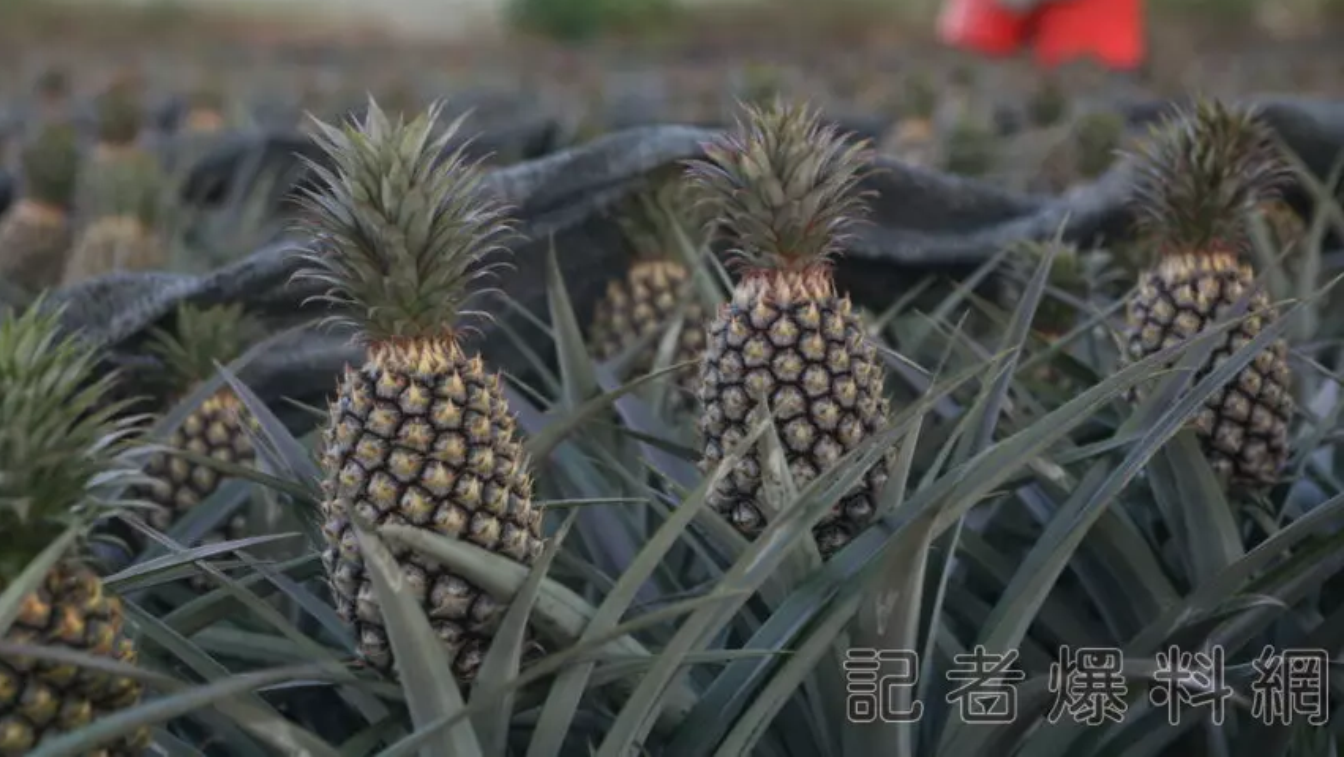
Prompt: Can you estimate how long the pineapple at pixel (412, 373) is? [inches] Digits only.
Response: 12.7

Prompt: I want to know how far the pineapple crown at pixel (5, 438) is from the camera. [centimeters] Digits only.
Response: 124.7

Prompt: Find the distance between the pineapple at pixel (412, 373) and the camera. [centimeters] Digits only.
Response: 134.6

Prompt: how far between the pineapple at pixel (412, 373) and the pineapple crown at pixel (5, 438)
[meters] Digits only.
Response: 0.229

